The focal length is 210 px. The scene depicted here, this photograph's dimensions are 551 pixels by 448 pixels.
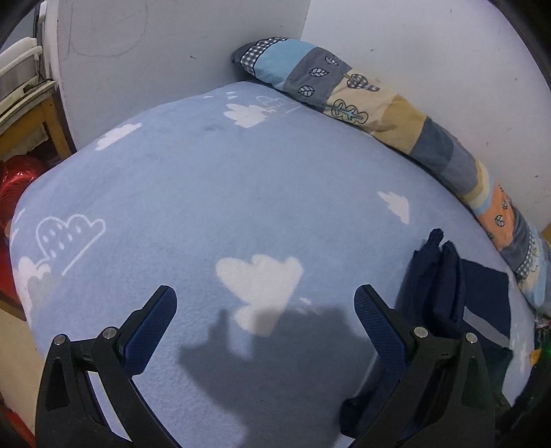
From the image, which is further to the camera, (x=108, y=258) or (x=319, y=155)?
(x=319, y=155)

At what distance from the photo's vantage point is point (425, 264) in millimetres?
224

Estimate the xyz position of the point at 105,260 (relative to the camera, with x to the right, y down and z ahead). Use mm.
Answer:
(-182, 39, 190)

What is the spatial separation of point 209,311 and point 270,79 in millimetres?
638

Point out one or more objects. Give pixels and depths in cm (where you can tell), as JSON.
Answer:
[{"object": "long patchwork bolster", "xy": [396, 114], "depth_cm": 42.9}, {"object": "garment", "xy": [458, 289]}, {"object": "wooden stand", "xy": [38, 114]}]

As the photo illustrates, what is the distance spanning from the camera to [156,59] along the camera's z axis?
0.357 m

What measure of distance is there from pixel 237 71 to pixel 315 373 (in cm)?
83.7

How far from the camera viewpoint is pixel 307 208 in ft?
0.951

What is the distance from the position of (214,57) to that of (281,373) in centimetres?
75.8

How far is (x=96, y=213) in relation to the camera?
21.9cm

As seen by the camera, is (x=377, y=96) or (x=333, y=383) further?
(x=377, y=96)

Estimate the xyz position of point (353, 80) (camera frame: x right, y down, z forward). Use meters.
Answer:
(0.247, -0.410, 0.455)

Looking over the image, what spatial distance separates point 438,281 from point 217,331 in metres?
0.286

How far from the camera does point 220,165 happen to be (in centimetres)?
31.0

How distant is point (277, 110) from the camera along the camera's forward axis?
1.593ft

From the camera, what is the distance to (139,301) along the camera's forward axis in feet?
0.580

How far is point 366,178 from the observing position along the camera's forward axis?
1.211 ft

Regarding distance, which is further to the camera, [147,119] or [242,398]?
[147,119]
